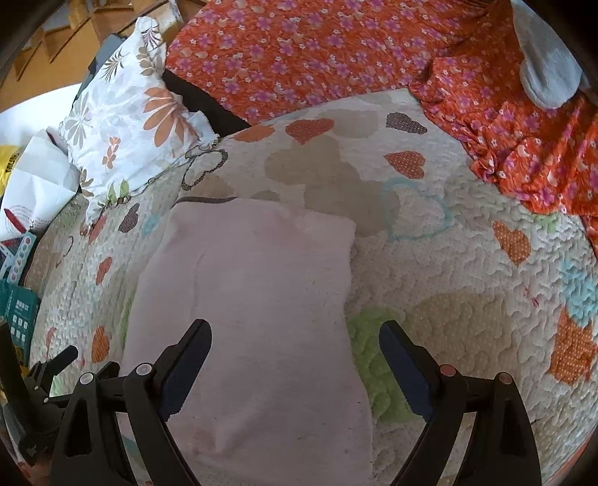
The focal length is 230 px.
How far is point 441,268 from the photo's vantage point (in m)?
0.185

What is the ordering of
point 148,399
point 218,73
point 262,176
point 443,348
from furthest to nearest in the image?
1. point 218,73
2. point 262,176
3. point 443,348
4. point 148,399

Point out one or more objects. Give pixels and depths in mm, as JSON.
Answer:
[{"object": "pale pink cloth", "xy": [254, 299], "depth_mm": 170}]

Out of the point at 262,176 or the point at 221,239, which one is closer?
the point at 221,239

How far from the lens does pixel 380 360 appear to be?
0.158m

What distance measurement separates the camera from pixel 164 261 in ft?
0.699

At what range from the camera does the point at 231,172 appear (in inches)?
13.44

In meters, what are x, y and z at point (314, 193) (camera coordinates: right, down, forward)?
(0.023, -0.079, 0.275)

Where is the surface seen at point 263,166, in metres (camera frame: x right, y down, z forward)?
(-0.048, -0.137, 0.327)

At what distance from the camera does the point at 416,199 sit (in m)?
0.235

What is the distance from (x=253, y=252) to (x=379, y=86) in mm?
494

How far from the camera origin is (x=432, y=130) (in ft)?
0.959

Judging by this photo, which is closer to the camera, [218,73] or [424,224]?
[424,224]

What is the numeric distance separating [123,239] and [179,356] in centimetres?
40.0

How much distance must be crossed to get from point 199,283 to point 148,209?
296 mm

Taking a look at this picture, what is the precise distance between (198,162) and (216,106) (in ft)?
0.516

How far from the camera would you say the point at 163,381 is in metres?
0.062

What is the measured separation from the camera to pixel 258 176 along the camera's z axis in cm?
31.7
